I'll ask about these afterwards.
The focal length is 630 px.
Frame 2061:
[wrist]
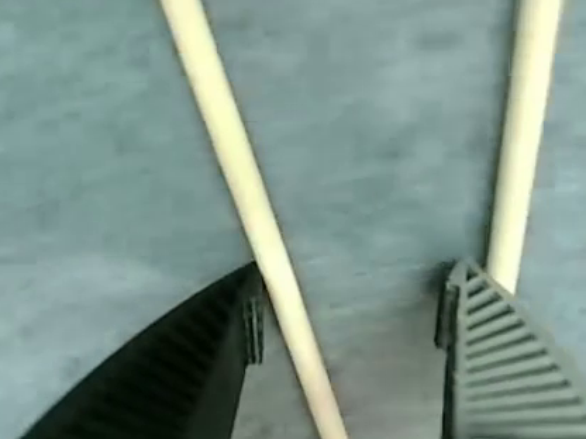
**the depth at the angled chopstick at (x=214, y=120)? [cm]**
9.6cm

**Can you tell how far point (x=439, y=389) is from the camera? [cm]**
13.4cm

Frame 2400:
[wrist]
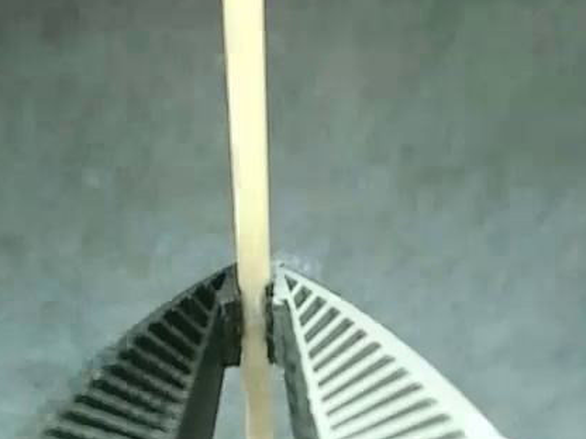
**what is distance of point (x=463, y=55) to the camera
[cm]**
25.5cm

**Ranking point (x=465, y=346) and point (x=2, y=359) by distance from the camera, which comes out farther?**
point (x=2, y=359)

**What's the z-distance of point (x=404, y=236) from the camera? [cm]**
25.7cm

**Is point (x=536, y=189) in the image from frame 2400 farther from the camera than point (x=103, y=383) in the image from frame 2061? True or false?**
true

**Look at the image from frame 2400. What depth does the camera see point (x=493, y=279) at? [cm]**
24.9cm

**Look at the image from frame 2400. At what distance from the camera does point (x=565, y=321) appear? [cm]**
24.2cm

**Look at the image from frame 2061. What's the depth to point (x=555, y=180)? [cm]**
10.5cm

